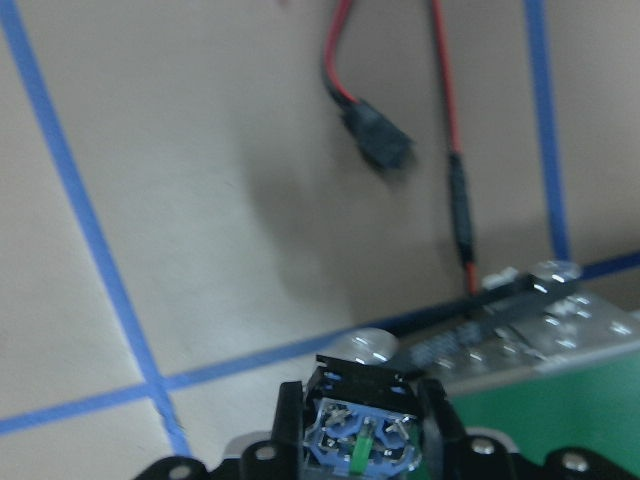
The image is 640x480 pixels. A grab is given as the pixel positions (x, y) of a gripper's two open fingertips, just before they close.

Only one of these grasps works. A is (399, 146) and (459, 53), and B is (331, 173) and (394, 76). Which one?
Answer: B

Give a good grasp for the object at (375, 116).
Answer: [[345, 166], [399, 100]]

